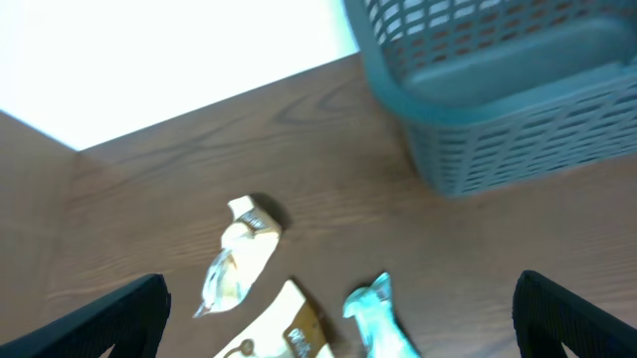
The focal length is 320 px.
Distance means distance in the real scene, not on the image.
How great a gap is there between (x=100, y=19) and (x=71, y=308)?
0.512 m

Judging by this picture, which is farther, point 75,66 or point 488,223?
point 75,66

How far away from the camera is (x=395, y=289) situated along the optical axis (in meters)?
0.445

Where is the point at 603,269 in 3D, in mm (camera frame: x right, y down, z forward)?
(343, 110, 388)

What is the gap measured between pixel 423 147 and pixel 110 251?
611 millimetres

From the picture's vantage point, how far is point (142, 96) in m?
0.664

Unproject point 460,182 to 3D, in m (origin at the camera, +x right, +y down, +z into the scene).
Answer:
(0.171, 0.004, 0.395)

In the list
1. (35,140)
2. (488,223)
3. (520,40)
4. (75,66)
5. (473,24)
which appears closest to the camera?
(488,223)

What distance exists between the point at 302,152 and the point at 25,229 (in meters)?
0.559

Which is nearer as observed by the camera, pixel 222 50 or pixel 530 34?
pixel 530 34

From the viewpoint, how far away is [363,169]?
53.6 cm

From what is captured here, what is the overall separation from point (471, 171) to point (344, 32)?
0.382 metres

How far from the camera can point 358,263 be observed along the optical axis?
1.556 ft

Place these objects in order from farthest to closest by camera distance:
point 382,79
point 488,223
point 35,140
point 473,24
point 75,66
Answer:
point 35,140 > point 75,66 > point 473,24 > point 488,223 > point 382,79

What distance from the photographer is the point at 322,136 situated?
587 mm

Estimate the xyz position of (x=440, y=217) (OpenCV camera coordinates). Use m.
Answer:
(0.174, 0.055, 0.468)

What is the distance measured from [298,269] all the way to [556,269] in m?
0.345

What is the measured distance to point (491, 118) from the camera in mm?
219

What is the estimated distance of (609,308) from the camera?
0.371 m

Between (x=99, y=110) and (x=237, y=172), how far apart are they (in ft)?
1.139

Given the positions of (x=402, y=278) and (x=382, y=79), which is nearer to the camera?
(x=382, y=79)

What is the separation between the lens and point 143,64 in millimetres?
596

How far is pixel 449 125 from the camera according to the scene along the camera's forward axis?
23.0 centimetres
